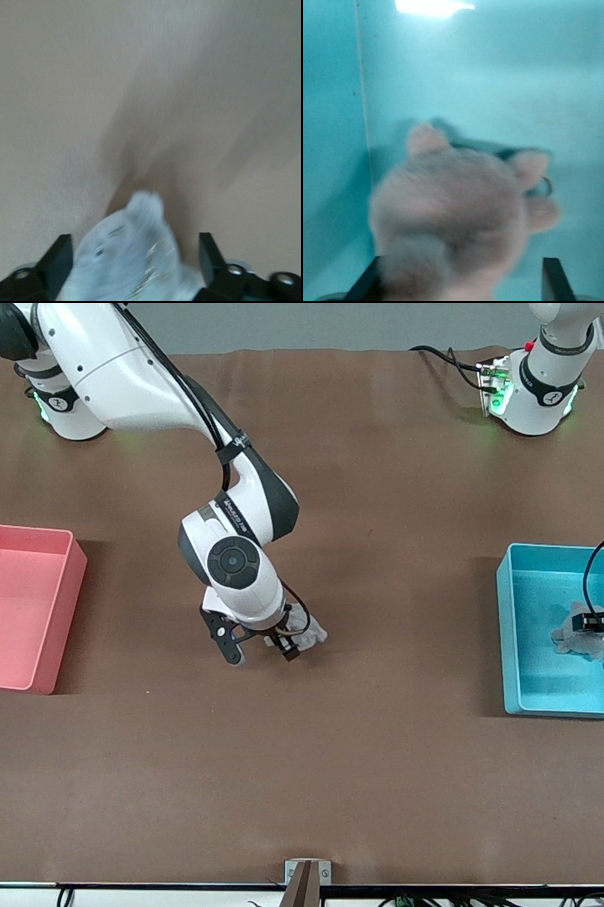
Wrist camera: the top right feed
the soft pinkish-grey plush animal at (454, 230) left/right from fingers: 0.2in to the left.
Cam-frame fingertip up/down to face the soft pinkish-grey plush animal at (454, 230): Up.
